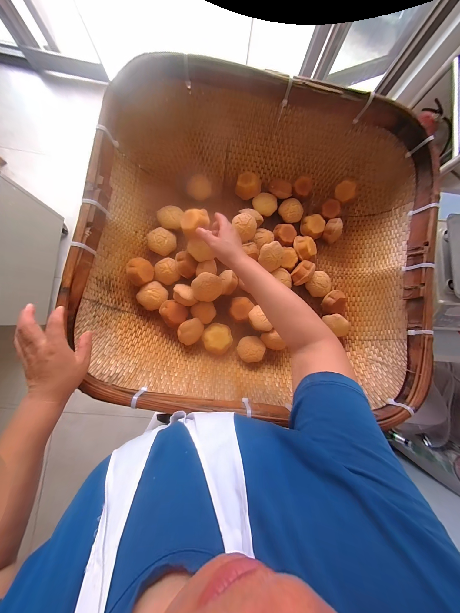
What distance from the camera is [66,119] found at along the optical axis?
4.729ft

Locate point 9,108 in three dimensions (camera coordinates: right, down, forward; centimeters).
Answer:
(-144.5, -129.8, 131.9)

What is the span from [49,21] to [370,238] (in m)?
2.190

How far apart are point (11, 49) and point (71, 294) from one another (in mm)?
2079

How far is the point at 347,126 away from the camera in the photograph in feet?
1.625

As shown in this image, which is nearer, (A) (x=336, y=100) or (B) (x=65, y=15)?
(A) (x=336, y=100)

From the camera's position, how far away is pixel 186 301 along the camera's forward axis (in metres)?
0.512

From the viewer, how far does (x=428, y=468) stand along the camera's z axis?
0.876m

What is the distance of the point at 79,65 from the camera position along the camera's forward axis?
4.248ft

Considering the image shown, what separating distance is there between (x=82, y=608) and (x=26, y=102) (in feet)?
7.632

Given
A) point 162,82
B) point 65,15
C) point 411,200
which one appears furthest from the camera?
point 65,15

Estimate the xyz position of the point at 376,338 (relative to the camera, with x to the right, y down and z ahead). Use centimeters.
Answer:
(38.8, 8.4, 53.5)

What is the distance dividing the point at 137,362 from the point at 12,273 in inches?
39.21

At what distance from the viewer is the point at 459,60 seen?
2.320ft

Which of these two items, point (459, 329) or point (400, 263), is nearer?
point (400, 263)

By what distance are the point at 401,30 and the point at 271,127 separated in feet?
4.622

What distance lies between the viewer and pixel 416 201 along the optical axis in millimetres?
473

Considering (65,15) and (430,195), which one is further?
(65,15)

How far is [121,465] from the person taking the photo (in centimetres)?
25.3

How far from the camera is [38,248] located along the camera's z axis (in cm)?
105.7

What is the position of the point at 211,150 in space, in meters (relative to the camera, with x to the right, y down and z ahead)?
(-0.051, -0.439, 0.566)

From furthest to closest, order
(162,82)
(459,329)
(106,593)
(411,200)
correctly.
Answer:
(459,329), (411,200), (162,82), (106,593)

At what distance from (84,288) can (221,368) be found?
0.361 m
